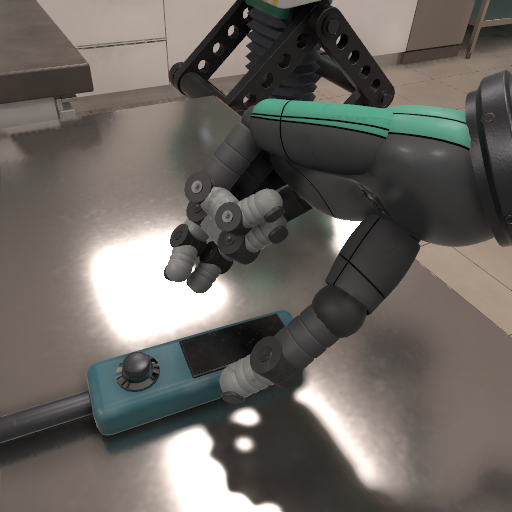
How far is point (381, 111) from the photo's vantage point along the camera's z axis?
15.6 centimetres

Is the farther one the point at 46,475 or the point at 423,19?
the point at 423,19

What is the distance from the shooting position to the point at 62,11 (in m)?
2.160

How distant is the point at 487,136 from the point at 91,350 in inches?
9.25

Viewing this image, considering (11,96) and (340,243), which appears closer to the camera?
(340,243)

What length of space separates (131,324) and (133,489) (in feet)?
0.338

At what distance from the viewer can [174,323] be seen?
0.964ft

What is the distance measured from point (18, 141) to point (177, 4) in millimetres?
2263

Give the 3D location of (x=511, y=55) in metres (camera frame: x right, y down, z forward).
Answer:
(2.080, -1.632, 3.766)

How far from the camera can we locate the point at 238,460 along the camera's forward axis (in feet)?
0.747

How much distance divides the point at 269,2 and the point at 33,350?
619 mm

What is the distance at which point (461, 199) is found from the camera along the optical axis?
0.472 ft

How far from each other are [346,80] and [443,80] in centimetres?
267.8

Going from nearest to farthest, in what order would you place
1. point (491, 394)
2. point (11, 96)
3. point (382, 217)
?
point (382, 217) → point (491, 394) → point (11, 96)

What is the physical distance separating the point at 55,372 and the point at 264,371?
0.139 m

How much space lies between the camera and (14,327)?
0.935 feet

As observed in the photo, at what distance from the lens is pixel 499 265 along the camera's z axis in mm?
1679

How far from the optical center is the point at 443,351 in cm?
28.7

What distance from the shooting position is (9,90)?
1.606 feet

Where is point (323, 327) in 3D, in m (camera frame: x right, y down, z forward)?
(0.027, 0.028, 0.184)

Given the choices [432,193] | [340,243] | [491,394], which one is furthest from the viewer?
[340,243]

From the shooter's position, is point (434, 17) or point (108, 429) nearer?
point (108, 429)

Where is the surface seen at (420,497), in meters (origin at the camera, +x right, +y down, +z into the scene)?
(0.078, 0.114, 0.218)
